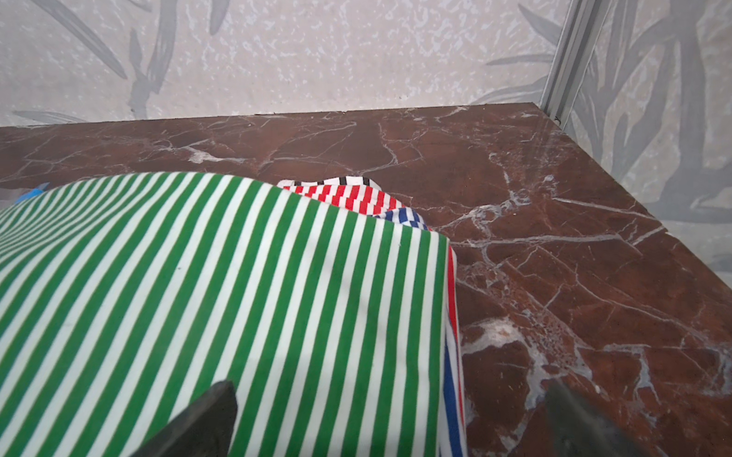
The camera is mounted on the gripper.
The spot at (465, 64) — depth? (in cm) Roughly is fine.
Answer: Estimated at 43 centimetres.
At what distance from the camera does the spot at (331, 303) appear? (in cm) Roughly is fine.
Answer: Approximately 16 centimetres.
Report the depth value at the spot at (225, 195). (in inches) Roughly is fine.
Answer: Close to 7 inches.
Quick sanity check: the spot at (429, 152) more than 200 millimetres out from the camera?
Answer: yes
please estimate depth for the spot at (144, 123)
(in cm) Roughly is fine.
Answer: Roughly 43 centimetres from the viewpoint.
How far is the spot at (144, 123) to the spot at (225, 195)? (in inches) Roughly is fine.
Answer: About 13 inches, straight-line.
